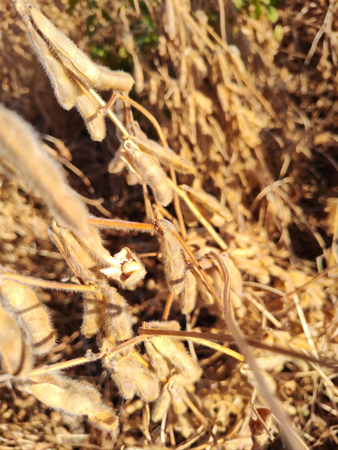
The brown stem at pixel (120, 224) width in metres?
0.003 m.
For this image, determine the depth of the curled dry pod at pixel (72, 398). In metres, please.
0.172 m.
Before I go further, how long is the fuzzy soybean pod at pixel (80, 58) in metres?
0.050 m.
